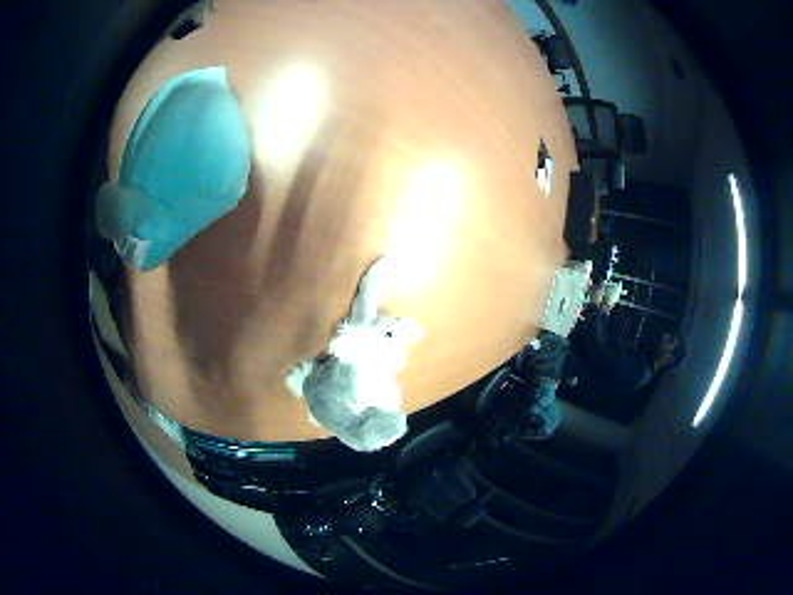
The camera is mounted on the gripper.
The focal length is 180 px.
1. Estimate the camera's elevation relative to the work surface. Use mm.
About 186 millimetres
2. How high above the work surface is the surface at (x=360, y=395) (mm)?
About 71 millimetres
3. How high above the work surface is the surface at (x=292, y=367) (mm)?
About 0 millimetres
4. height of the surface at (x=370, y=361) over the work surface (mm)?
About 60 millimetres
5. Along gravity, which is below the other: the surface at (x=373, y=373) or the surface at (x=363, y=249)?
The surface at (x=363, y=249)
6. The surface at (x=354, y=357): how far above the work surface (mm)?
About 52 millimetres
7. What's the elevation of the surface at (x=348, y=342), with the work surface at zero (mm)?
About 43 millimetres
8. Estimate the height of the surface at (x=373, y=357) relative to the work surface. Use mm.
About 61 millimetres
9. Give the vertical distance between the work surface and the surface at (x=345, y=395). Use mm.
About 64 millimetres
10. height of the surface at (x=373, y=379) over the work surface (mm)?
About 68 millimetres
